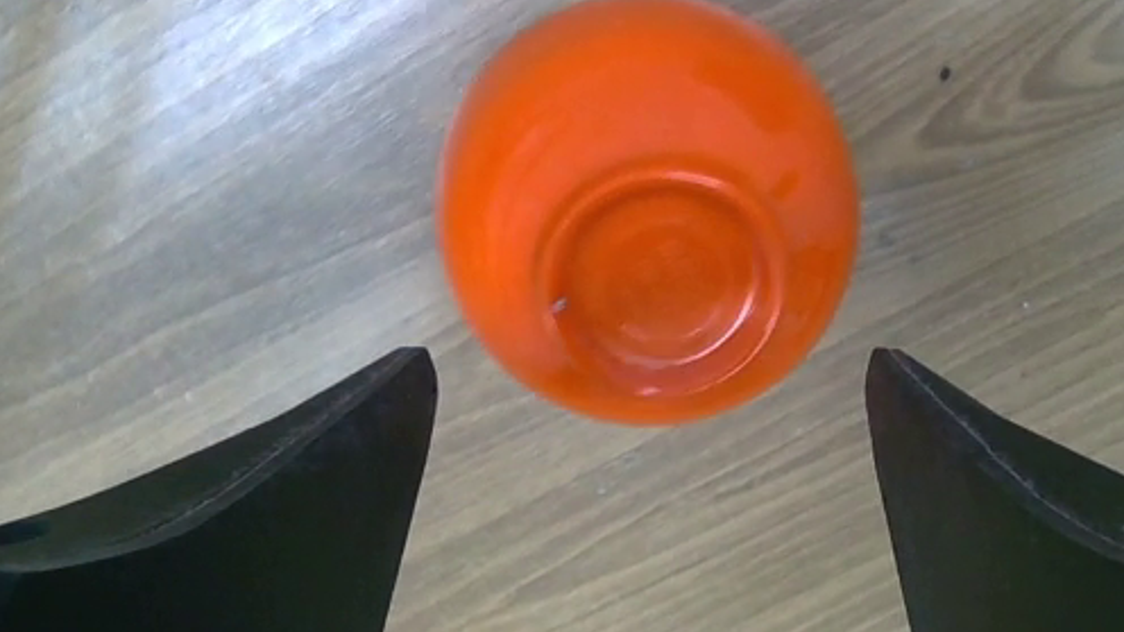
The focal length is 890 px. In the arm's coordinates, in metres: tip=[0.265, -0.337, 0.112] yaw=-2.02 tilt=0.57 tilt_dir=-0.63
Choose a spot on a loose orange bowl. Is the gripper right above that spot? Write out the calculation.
Loose orange bowl: pixel (649, 207)
Spot straight below the gripper: (635, 295)
Error right in the image ≈ 0.003 m
Error up in the image ≈ 0.018 m
Image right, in the arm's axes = (cos(yaw), sin(yaw)) = (cos(-2.02), sin(-2.02)) = (-0.434, -0.901)
Image up, in the arm's axes = (-sin(yaw), cos(yaw)) = (0.901, -0.434)
Move = error right × image right + error up × image up = 0.003 × (-0.434, -0.901) + 0.018 × (0.901, -0.434) = (0.015, -0.011) m
New position = tip + move = (0.265, -0.337) + (0.015, -0.011) = (0.280, -0.348) m
Length of the move = √(0.015² + (-0.011)²) = 0.019 m
Lined up (within 0.02 m)? 0.019 < 0.02, so yes
